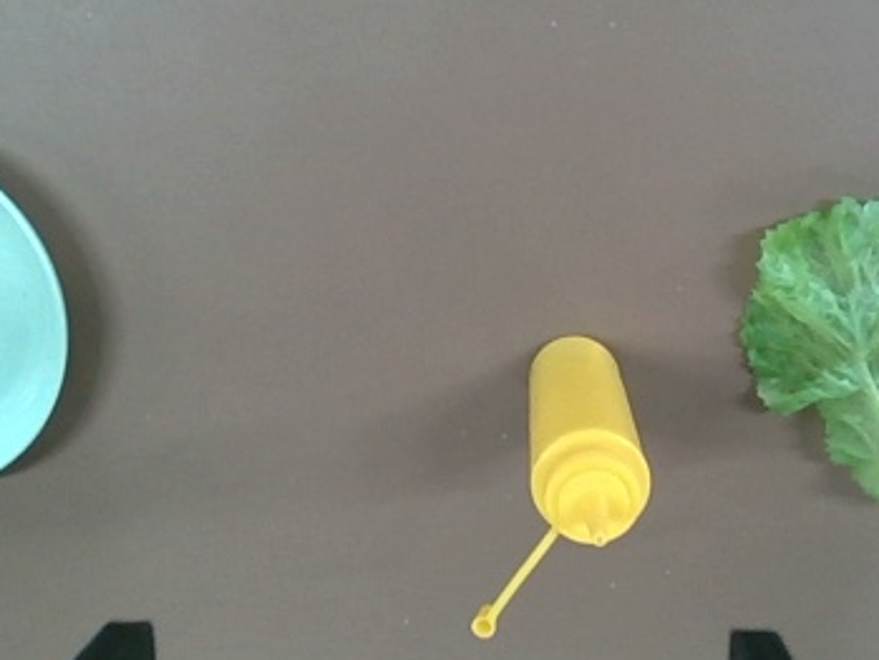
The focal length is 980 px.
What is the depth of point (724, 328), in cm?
51.7
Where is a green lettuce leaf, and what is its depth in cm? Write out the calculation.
Location: (852, 311)
Edge pixels: (848, 466), (857, 202)
Size in the image = sqrt((857 - 848)^2 + (466 - 202)^2) = 264 px
Physical size ≈ 13.8 cm
Distance = focal length * physical size / size in the image = 980 * 13.8 / 264 = 51.2 cm
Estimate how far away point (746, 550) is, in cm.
54.9
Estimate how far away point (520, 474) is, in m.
0.54
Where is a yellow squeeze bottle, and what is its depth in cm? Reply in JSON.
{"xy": [590, 469], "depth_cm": 37.9}
